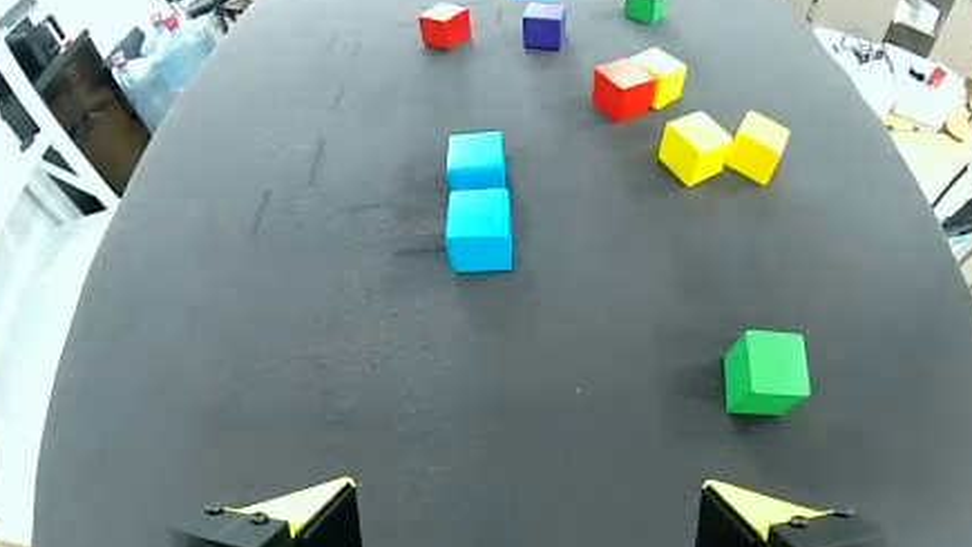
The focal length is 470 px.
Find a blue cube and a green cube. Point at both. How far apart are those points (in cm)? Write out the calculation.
Blue cube: at (477, 215), depth ~ 22.3 cm
Green cube: at (765, 367), depth ~ 18.4 cm
Difference across the image ~ 14.5 cm
Depth difference = 22.3 - 18.4 = 3.9 cm
Distance = sqrt(difference across the image**2 + depth difference**2) = sqrt(14.5**2 + 3.9**2) = 15.0 cm
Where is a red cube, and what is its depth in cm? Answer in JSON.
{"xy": [622, 83], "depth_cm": 27.3}
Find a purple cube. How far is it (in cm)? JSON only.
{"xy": [541, 16], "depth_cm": 31.4}
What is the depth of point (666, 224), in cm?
25.5
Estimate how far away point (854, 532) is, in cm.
6.5
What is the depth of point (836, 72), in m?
0.345
